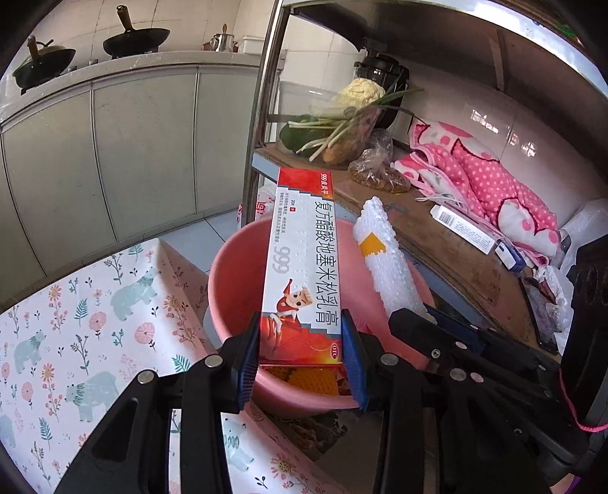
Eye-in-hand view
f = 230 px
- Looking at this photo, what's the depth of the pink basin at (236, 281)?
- 24.0 cm
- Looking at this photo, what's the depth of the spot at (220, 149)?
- 87.0 cm
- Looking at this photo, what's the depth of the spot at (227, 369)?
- 7.8 cm
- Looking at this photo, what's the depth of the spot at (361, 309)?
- 33.2 cm
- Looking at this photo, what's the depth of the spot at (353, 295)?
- 33.6 cm
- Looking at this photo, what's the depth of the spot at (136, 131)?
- 57.0 cm
